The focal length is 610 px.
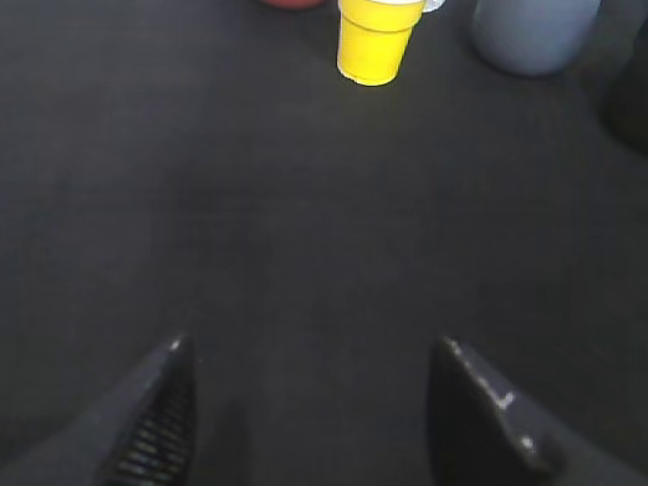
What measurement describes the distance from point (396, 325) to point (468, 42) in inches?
11.49

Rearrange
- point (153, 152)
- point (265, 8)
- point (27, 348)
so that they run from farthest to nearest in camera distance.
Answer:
point (265, 8) → point (153, 152) → point (27, 348)

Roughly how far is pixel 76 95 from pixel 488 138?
0.955 feet

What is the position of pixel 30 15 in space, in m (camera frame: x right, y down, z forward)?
(-0.234, -0.181, 0.475)

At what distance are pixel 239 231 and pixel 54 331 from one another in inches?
4.43

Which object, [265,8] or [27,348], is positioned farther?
[265,8]

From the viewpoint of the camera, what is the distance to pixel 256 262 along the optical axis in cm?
34.5

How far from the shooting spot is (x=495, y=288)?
353mm

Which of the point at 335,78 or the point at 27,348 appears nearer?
the point at 27,348

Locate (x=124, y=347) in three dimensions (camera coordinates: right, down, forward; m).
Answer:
(-0.099, 0.052, 0.304)

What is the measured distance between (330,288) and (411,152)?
0.131 metres

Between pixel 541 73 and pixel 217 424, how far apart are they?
0.369 meters

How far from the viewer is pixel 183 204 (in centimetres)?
36.7

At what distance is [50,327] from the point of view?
306 mm

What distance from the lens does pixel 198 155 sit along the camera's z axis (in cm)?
39.4

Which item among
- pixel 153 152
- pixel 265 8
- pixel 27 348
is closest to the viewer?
pixel 27 348

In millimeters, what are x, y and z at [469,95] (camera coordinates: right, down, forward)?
(110, -113, 467)

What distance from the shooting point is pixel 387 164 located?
408 millimetres

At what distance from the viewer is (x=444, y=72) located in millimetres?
482

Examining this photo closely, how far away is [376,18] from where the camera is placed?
41.4cm

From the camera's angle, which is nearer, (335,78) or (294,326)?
(294,326)

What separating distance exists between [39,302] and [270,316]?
120 mm

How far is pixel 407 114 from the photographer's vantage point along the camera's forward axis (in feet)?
1.455
